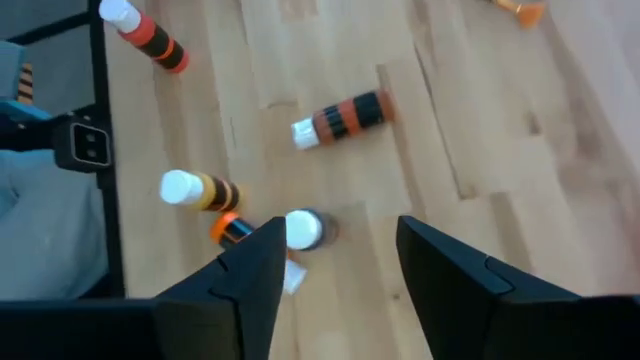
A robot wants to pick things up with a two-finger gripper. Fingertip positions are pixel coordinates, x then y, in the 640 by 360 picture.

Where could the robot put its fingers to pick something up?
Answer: [[166, 208], [229, 175]]

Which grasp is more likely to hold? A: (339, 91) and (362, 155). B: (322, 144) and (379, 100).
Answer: A

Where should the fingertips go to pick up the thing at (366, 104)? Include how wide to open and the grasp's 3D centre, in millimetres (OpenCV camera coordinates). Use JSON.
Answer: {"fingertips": [[335, 101], [353, 149]], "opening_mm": 54, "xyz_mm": [26, -52, 328]}

